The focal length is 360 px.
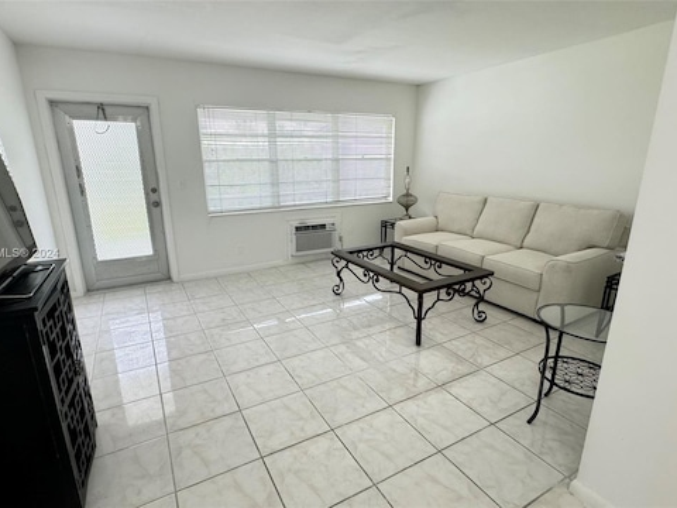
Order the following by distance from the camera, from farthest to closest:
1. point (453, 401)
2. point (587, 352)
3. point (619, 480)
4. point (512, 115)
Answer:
1. point (512, 115)
2. point (587, 352)
3. point (453, 401)
4. point (619, 480)

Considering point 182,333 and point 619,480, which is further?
point 182,333

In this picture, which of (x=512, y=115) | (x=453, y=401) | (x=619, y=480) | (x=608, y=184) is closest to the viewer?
(x=619, y=480)

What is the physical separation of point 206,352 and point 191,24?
2357 mm

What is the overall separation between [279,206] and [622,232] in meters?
3.42

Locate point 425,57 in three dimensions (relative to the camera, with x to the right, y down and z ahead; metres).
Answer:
(0.83, -1.90, 3.52)

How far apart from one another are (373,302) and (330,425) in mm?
1677

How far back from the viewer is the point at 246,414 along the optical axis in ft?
6.42

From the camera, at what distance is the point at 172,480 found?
1.55 m

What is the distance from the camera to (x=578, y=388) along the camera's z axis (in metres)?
2.07

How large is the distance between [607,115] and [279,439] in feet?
11.9

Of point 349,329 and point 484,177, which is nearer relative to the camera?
point 349,329

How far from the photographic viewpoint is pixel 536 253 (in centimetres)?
343

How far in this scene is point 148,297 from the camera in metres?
3.59

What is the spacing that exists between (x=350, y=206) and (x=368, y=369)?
2938 millimetres

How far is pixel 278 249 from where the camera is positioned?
454 centimetres

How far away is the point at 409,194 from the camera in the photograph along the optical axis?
4.94 m

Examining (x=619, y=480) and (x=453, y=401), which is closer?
(x=619, y=480)

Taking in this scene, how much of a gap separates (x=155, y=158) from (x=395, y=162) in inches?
123

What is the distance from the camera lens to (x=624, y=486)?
4.48 feet

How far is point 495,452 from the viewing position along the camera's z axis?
1719 mm

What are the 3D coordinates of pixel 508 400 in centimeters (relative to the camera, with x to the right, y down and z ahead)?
(96, 83, 208)

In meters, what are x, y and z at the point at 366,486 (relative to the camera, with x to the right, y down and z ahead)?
(0.11, 0.98, 1.53)
